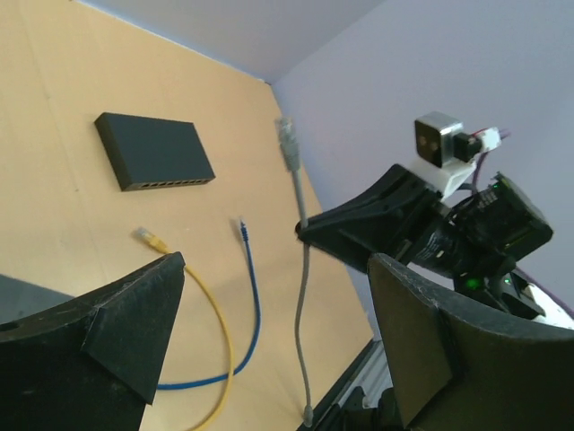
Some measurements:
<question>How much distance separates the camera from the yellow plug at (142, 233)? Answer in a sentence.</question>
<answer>The z-distance from the camera to the yellow plug at (142, 233) is 43.9 centimeters.</answer>
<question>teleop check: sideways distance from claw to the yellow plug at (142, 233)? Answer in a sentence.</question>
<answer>To be in line with the yellow plug at (142, 233), the fingertips should slide 17.9 centimeters left.</answer>
